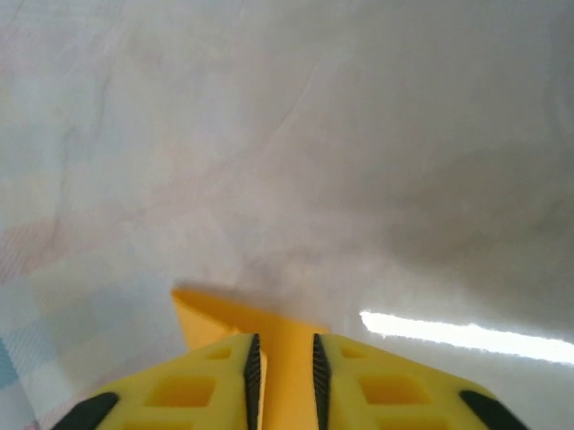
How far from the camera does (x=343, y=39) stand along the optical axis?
9.6cm

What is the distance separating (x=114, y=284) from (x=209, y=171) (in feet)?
0.46

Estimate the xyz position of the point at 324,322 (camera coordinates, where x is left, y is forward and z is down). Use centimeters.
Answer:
(-1.3, 13.3, 3.8)

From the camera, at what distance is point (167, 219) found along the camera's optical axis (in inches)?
6.88

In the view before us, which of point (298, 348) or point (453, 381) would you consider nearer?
point (453, 381)

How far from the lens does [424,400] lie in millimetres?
66

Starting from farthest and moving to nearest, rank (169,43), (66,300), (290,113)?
(66,300) → (169,43) → (290,113)

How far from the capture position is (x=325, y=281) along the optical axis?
0.415 ft

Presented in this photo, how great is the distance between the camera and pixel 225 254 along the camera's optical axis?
15.6cm

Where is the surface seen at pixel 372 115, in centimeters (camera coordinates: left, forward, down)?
(-2.2, 9.8, -2.6)

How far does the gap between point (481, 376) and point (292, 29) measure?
109 millimetres

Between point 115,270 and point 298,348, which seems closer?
point 298,348

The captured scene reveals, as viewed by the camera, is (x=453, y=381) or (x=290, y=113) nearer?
(x=453, y=381)

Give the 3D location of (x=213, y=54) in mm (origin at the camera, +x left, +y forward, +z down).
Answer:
(25, 124, -54)

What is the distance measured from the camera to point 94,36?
0.16m

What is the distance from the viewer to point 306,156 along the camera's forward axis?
0.377 ft

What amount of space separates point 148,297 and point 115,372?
0.411 feet

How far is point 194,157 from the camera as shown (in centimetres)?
14.8

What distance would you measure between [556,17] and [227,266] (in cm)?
13.0

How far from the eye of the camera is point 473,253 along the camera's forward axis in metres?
0.09

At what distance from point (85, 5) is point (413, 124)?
155 millimetres

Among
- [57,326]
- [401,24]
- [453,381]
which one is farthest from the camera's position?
[57,326]

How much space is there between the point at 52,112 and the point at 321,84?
0.19m
